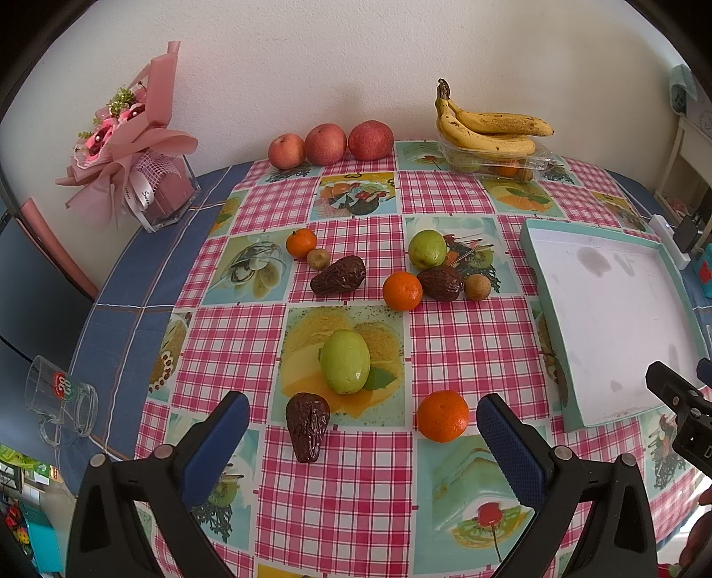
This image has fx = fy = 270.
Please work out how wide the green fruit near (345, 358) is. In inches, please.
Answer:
Approximately 1.5 inches
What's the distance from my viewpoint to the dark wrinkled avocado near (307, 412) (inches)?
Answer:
Approximately 7.4 inches
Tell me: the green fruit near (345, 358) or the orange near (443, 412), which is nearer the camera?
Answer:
The orange
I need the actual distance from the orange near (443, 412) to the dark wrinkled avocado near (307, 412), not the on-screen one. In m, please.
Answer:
Approximately 0.097 metres
